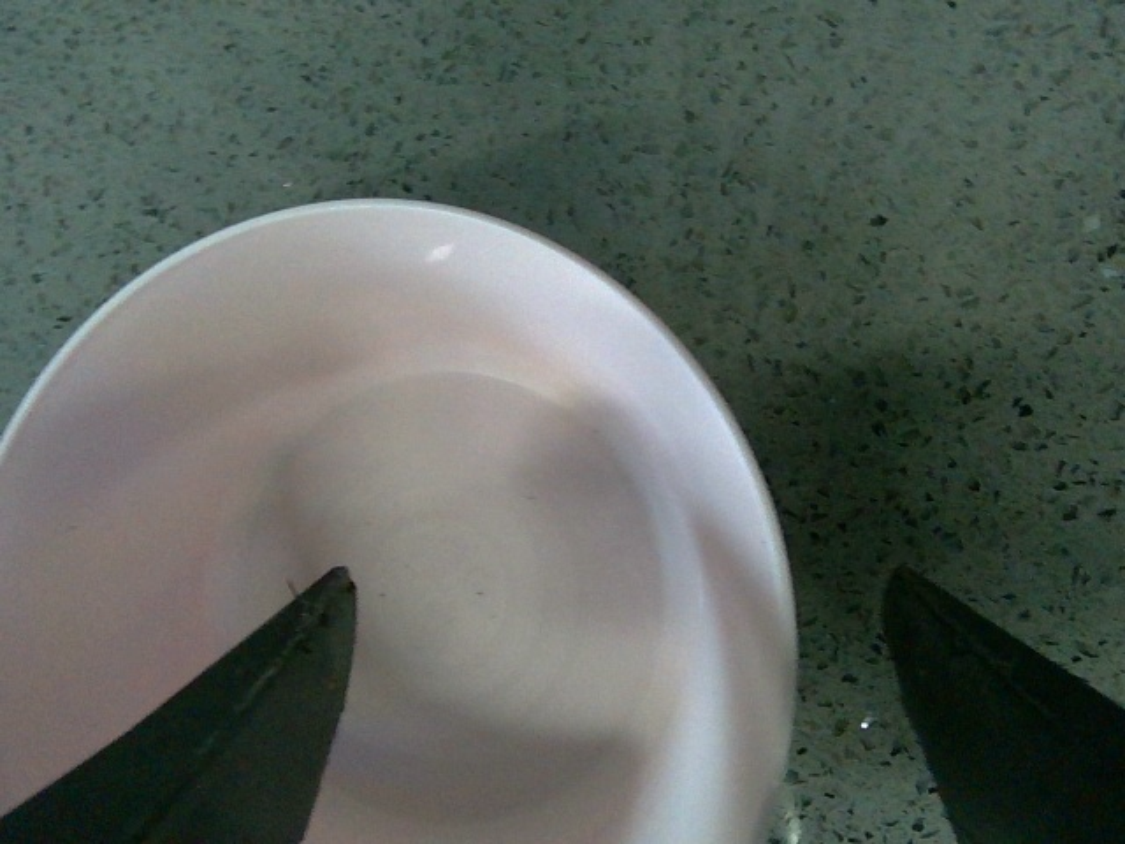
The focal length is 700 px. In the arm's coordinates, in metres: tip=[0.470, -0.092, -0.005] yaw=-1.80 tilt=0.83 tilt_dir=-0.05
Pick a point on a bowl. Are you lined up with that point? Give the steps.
Bowl: pixel (408, 394)
Going straight down, the gripper lands at: (633, 598)
Offset right in the image ≈ -0.044 m
Offset up in the image ≈ 0.039 m
Image right, in the arm's axes = (cos(yaw), sin(yaw)) = (cos(-1.80), sin(-1.80)) = (-0.227, -0.974)
Image up, in the arm's axes = (-sin(yaw), cos(yaw)) = (0.974, -0.227)
Move = offset right · image right + offset up · image up = -0.044 · (-0.227, -0.974) + 0.039 · (0.974, -0.227) = (0.048, 0.034) m
New position = tip + move = (0.470, -0.092) + (0.048, 0.034) = (0.518, -0.058) m
Length of the move = √(0.048² + 0.034²) = 0.059 m
Lined up (within 0.02 m)? 0.059 ≥ 0.02, so no
